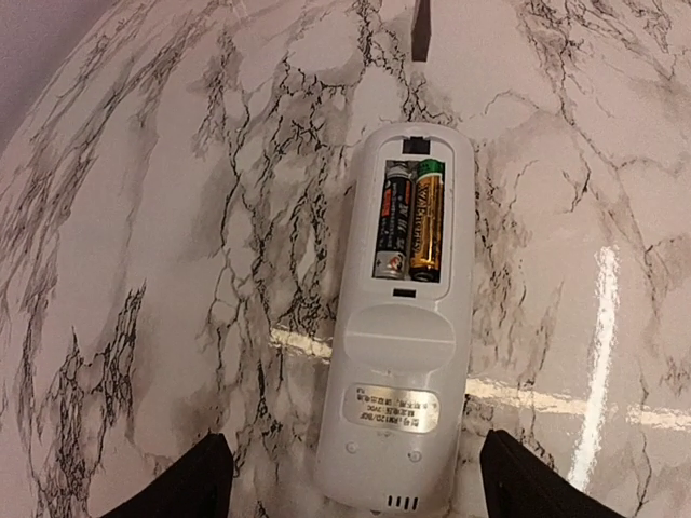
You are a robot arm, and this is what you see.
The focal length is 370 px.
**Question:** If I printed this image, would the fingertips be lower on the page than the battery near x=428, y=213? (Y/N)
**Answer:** Y.

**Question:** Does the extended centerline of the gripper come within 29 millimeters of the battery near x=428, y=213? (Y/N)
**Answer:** N.

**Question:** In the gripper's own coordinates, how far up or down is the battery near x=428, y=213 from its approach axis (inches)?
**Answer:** It's 2.1 inches up in the gripper's frame.

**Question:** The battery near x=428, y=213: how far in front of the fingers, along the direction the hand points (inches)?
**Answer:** Still 2.1 inches.

